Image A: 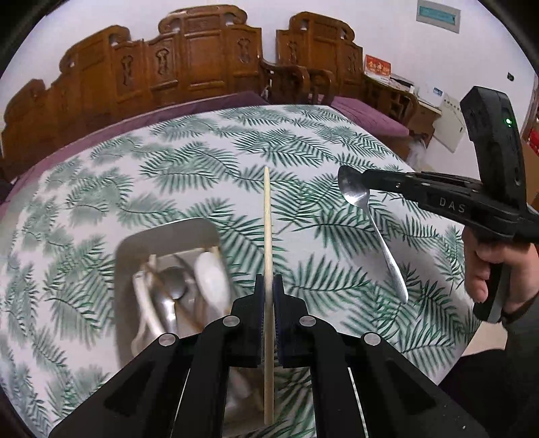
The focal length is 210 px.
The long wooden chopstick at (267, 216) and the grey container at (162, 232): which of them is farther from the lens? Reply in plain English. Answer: The grey container is deeper.
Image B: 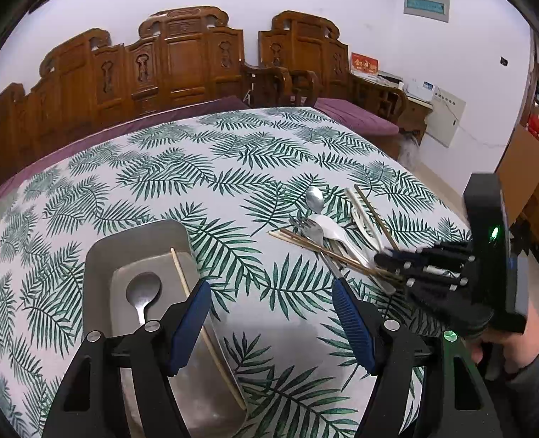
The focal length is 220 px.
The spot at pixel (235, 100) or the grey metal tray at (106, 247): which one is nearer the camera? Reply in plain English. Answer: I'd say the grey metal tray at (106, 247).
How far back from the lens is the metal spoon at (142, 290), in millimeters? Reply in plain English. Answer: The depth is 199 mm.
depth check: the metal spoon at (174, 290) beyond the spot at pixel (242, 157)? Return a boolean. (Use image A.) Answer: False
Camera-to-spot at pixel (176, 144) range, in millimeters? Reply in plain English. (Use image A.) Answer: It's roughly 418 mm from the lens.
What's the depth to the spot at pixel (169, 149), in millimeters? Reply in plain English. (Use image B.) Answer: Depth: 426 mm.
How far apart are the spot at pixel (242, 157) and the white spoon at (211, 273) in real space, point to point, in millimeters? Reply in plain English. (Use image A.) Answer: About 254 mm.
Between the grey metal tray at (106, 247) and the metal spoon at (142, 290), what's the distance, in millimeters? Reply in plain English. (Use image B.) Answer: Straight line: 63 mm.
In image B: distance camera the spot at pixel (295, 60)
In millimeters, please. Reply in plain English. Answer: Roughly 1152 mm from the viewpoint.
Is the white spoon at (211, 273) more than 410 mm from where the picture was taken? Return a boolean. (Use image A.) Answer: False
